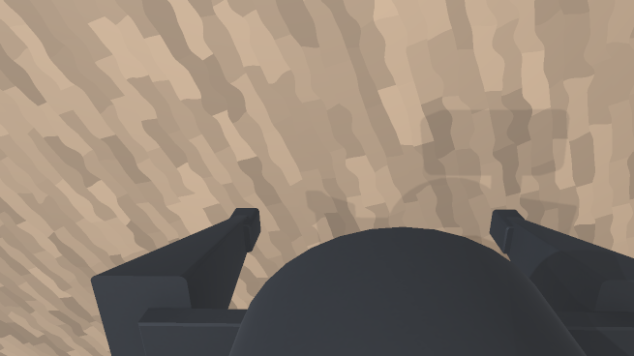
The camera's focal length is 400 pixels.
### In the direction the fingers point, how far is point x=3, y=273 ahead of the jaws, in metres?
0.089 metres

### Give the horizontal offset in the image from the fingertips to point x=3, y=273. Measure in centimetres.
left 24.5 centimetres

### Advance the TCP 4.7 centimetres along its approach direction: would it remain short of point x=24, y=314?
yep

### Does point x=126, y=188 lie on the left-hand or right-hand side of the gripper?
left

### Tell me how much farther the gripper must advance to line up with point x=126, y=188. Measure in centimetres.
6.9 centimetres

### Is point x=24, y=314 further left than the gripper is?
yep

